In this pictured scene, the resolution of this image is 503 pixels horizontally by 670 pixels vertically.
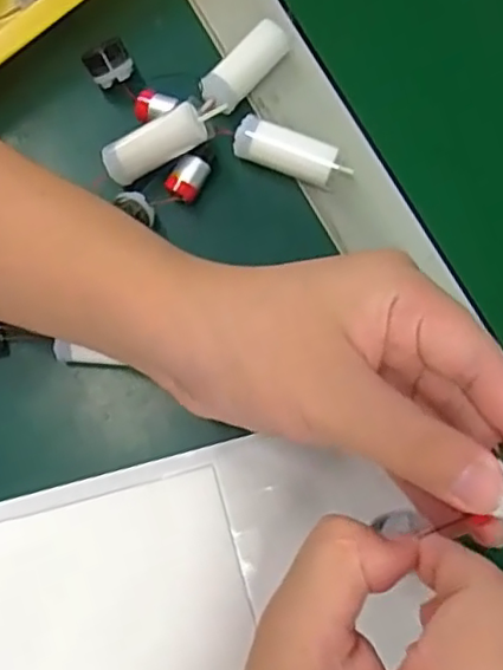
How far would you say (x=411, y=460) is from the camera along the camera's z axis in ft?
0.777

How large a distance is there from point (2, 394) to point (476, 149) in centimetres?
58.2

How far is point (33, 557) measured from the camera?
0.322 meters

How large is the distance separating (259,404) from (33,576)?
0.477 ft

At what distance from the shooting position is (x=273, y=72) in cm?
36.2

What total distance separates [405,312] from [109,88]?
0.657 feet

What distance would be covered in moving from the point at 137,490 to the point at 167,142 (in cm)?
15.9

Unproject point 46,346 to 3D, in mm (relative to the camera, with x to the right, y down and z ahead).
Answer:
(-94, 5, 333)

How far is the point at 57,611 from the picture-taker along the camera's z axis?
32.1 centimetres

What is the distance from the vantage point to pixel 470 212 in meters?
0.774

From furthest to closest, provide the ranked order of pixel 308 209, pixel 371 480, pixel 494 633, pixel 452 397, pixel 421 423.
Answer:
pixel 308 209 > pixel 371 480 > pixel 452 397 > pixel 421 423 > pixel 494 633

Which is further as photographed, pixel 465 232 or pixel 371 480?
pixel 465 232

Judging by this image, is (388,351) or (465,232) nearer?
(388,351)

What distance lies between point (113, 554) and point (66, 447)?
0.167ft

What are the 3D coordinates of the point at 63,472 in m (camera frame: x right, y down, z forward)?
(-0.084, 0.061, 0.327)

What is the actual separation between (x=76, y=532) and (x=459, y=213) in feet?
1.925

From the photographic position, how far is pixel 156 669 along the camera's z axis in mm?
319

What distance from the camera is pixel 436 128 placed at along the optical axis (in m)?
0.739

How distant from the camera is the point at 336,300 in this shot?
24.9 centimetres

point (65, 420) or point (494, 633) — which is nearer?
point (494, 633)

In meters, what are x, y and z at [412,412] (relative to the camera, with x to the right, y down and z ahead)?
(0.051, 0.024, 0.236)

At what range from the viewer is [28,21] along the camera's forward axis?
1.098ft

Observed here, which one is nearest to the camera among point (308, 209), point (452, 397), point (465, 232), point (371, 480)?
point (452, 397)
